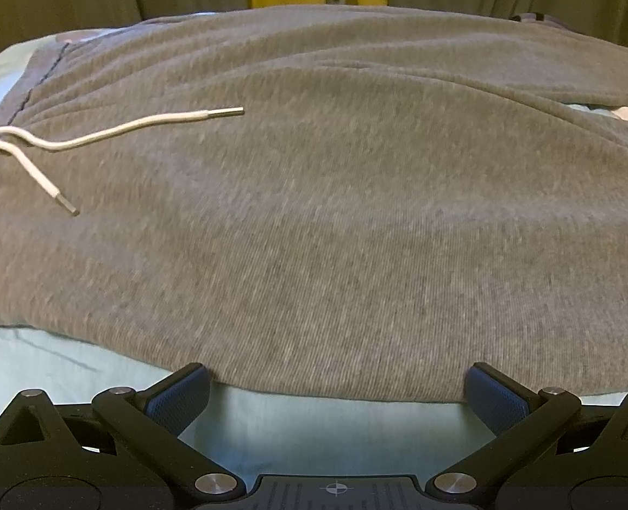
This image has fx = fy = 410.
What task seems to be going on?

The robot seems to be handling a garment laid out on a sheet, perhaps to fold it.

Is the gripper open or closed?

It is open.

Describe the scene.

A greyish-brown knit garment is spread over a pale blue sheet, with two cream cord ends lying on it at the left. Two black gripper fingers with dark blue pads reach in from the bottom corners. Some drab fabric and a bit of yellow are visible along the top edge.

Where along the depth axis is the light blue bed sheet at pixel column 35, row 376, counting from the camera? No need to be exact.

Close to 16cm.

